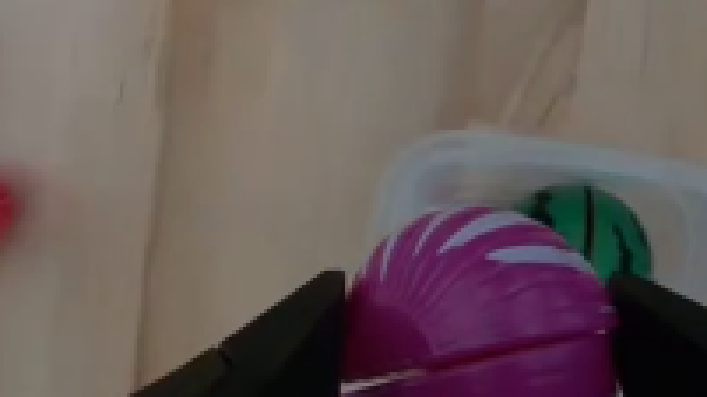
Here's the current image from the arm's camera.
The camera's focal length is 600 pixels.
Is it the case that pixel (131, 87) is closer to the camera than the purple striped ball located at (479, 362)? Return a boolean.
False
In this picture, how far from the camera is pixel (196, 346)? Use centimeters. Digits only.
29.0
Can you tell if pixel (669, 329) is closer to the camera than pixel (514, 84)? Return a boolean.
True
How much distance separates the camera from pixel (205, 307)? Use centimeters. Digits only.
28.8
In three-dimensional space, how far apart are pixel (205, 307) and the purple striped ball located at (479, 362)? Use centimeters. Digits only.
22.4
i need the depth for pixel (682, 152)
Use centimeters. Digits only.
26.1
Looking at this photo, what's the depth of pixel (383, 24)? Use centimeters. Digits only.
27.2
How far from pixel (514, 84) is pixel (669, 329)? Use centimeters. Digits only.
20.5
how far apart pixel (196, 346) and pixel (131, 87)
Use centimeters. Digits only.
12.3
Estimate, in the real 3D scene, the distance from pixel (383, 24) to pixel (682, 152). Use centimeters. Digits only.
15.0
